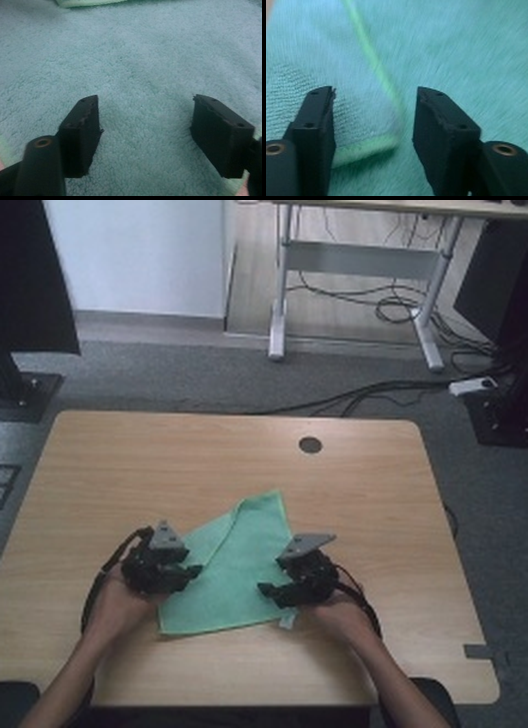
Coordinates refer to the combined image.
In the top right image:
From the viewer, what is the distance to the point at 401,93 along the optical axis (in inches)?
5.36

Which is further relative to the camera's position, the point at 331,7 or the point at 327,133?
the point at 331,7

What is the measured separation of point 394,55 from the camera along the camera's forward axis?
15.2cm

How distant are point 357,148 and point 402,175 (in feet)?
0.070

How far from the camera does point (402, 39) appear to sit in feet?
0.520

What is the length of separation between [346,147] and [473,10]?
12.7cm

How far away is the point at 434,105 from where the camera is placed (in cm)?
9.1

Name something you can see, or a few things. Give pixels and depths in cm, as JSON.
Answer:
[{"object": "bright hem", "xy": [368, 59], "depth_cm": 14.5}]

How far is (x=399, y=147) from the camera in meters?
0.112

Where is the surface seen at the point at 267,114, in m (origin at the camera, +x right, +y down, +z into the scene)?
(-0.057, 0.007, 0.108)

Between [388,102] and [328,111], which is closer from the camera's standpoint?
[328,111]

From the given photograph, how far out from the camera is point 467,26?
6.71 inches

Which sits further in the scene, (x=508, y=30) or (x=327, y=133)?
(x=508, y=30)

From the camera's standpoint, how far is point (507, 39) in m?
0.170

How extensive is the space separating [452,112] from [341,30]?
3.62 inches

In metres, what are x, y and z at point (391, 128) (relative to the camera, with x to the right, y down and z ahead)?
(-0.003, 0.013, 0.111)

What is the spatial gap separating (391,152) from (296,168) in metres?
0.052

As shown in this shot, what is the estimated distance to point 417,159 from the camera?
0.360 feet
